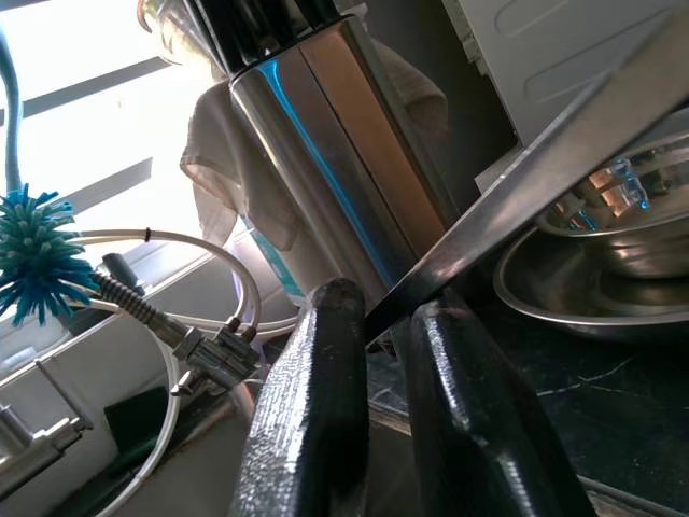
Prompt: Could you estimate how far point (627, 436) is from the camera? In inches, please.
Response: 6.8 inches

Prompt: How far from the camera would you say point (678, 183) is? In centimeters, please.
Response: 26.7 centimeters

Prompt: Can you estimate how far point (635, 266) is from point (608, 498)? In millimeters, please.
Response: 127 millimeters

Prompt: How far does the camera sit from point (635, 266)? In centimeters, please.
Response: 23.1 centimeters

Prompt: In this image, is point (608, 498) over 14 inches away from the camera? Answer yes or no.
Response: no

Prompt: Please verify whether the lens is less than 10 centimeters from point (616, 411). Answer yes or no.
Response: no

